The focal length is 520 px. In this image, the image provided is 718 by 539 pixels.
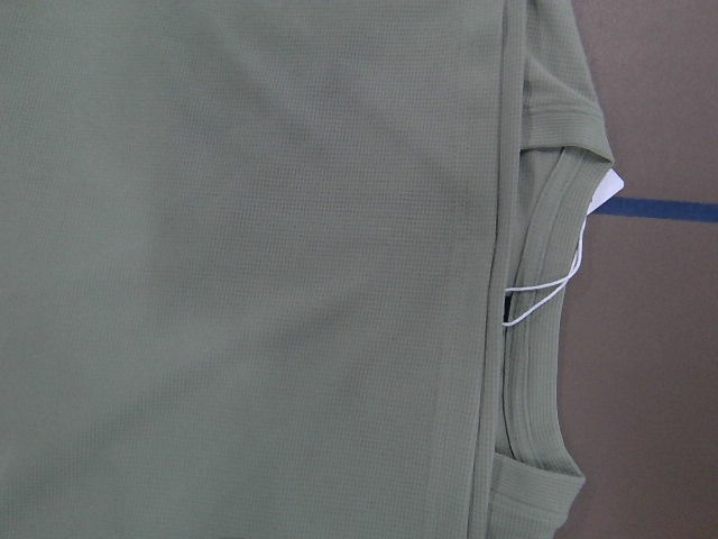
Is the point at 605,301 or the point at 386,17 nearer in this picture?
the point at 605,301

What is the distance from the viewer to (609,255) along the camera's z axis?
26.7cm

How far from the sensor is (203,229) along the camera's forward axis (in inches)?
11.24

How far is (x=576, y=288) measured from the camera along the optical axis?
268mm

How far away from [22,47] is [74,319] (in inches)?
6.45

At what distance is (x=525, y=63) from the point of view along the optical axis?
0.280 metres

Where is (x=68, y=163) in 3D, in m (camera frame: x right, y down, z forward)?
(-0.165, -0.059, 0.294)

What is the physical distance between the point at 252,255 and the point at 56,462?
15.7cm

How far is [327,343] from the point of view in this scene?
27.6cm

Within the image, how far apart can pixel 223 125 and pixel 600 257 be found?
0.215 m

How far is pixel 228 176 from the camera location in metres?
0.287

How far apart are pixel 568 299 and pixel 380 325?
0.320 feet

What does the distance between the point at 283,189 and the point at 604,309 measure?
0.590 ft

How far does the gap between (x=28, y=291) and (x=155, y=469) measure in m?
0.123

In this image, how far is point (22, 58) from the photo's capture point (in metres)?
0.303

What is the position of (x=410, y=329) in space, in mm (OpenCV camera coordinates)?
(26, 33, 274)

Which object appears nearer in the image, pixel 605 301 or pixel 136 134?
pixel 605 301

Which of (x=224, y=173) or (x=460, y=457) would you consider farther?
(x=224, y=173)

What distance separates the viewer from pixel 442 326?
27.1 centimetres

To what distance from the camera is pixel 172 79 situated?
0.969ft

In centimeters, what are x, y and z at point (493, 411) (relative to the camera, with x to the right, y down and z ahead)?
(6.8, 7.4, 26.6)
